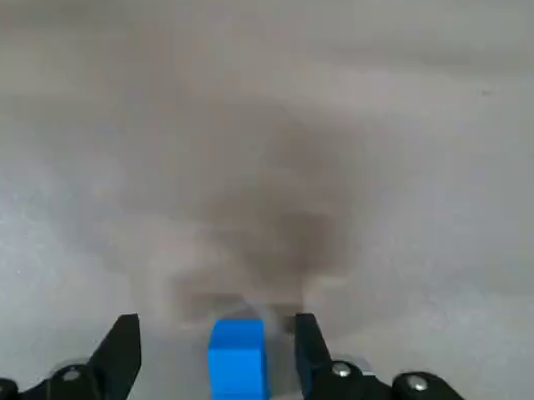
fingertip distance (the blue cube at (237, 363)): 2.1 centimetres
